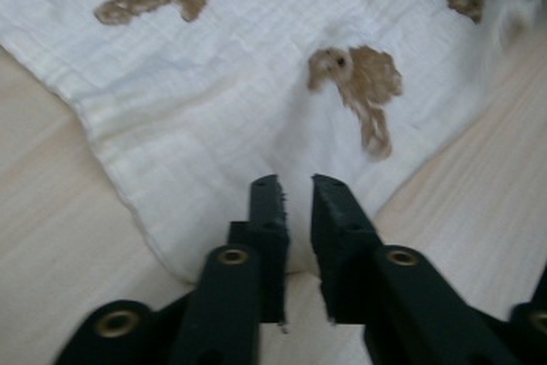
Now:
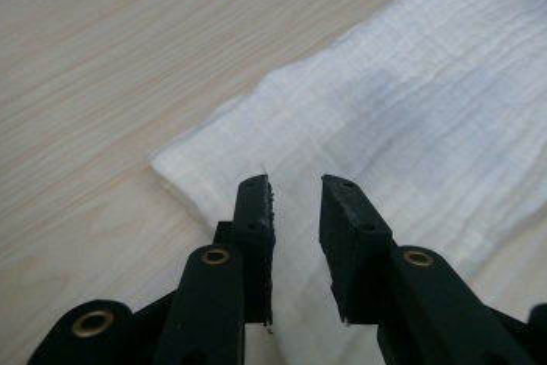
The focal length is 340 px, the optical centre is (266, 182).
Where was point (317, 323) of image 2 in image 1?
[169, 222]
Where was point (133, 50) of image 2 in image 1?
out of view
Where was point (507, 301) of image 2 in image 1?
hidden
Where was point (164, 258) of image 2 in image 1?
[18, 182]
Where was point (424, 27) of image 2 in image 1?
out of view
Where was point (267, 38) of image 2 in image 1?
out of view
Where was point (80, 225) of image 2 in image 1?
out of view
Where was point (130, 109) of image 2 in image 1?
out of view
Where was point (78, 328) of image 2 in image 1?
on the gripper
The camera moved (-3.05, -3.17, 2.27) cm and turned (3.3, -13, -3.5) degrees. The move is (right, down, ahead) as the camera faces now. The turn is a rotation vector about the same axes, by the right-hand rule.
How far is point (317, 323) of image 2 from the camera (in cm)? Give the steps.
In image 1: (169, 222)
Lens distortion: small
Corrected for the turn = (169, 222) rotated by (-3.3, 13, 3.5) degrees = (245, 237)
Disparity in y = 237 - 323 = -86 px
Pixels from centre = 237 - 182 = 55 px
Depth = (focal length * move down - pixels from centre * move ahead) / disparity = (340 * (-3.17) - 55 * 2.27) / (-86) = (-1077.8 - 124.85) / (-86) = -1202.65 / (-86) = 14.0 cm
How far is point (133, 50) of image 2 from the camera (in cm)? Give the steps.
In image 1: out of view, so can't triangulate
Depth by eye ≈ 23.0 cm
